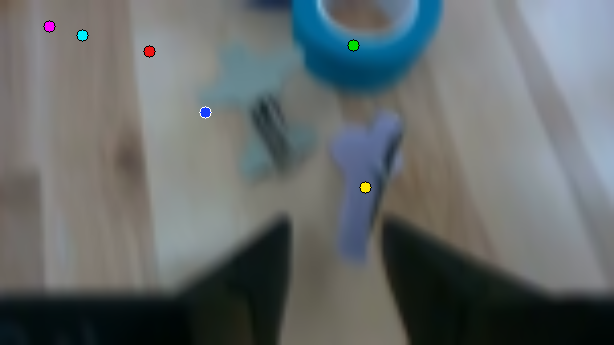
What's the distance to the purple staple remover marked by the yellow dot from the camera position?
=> about 10.2 centimetres
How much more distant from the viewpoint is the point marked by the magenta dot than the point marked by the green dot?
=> about 2.3 centimetres
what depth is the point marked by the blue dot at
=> about 14.0 centimetres
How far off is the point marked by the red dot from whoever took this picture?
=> about 14.5 centimetres
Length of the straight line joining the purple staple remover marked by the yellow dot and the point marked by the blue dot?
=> about 8.2 centimetres
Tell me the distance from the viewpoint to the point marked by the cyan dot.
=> about 14.5 centimetres
